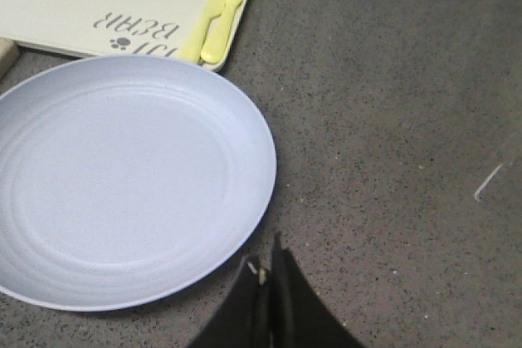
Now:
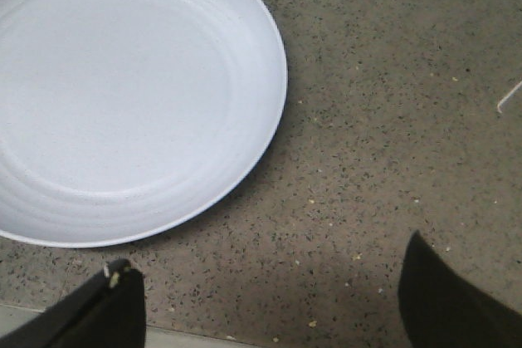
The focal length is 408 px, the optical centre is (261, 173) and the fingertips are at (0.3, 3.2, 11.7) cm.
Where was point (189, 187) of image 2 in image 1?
[190, 258]
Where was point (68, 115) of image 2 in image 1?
[85, 197]
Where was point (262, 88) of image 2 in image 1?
[255, 173]
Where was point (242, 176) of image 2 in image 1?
[237, 247]
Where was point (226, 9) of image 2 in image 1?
[225, 110]
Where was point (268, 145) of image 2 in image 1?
[260, 220]
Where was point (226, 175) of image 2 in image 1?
[223, 247]
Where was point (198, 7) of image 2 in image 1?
[202, 109]
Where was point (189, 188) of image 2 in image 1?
[190, 259]
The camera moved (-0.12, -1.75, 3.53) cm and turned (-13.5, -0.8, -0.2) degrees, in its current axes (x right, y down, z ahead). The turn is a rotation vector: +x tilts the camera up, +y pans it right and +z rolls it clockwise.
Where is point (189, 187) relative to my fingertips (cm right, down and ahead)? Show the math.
In image 1: (190, 258)
Lens distortion: small
Without the rotation = (190, 258) rotated by (13.5, 0.8, 0.2) degrees = (197, 160)
Disparity in y = 160 - 187 = -27 px
Pixels from centre = 160 - 173 = -13 px
Depth = (focal length * move down - pixels from centre * move ahead) / disparity = (408 * (-1.75) - (-13) * 3.53) / (-27) = (-714 - (-45.89)) / (-27) = -668.11 / (-27) = 24.7 cm
Right of the camera = (x - centre x) * depth / focal length = (189 - 261) * 24.7 / 408 = -4.4 cm
Down from the camera = (y - centre y) * depth / focal length = (187 - 173) * 24.7 / 408 = 0.8 cm
Offset = (right, down, depth) - fingertips = (-4.4, 0.8, 24.7) - (0.3, 3.2, 11.7) = (-4.7, -2.4, 13.0) cm
Between the fingers? no
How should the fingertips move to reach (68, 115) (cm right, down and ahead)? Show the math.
In image 1: (85, 197)
Lens distortion: small
Without the rotation = (85, 197) rotated by (13.5, 0.8, 0.2) degrees = (89, 100)
Disparity in x = 89 - 68 = 21 px
Pixels from centre = 89 - 261 = -172 px
Depth = (focal length * move right - pixels from centre * move ahead) / disparity = (408 * (-0.12) - (-172) * 3.53) / 21 = (-48.96 - (-607.16)) / 21 = 558.2 / 21 = 26.6 cm
Right of the camera = (x - centre x) * depth / focal length = (68 - 261) * 26.6 / 408 = -12.6 cm
Down from the camera = (y - centre y) * depth / focal length = (115 - 173) * 26.6 / 408 = -3.8 cm
Offset = (right, down, depth) - fingertips = (-12.6, -3.8, 26.6) - (0.3, 3.2, 11.7) = (-12.9, -7.0, 14.9) cm
Between the fingers? no
